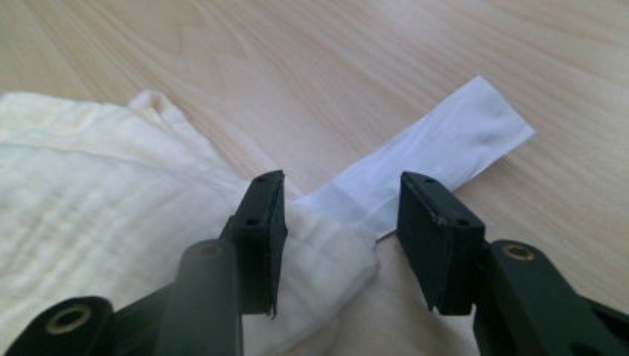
- Quick one: point (x=568, y=49) nearer the lens than point (x=518, y=192)? Return a boolean.
- false
- point (x=117, y=95) further from lens than point (x=288, y=294)
Return a boolean.
- true
- Straight-line distance, point (x=18, y=322) to point (x=568, y=49)? Tell me briefly.
- Roughly 23.1cm in a straight line.
- At what distance from the camera does point (x=178, y=159) appear? Tell me briefly.
- Roughly 12.6cm from the viewpoint.
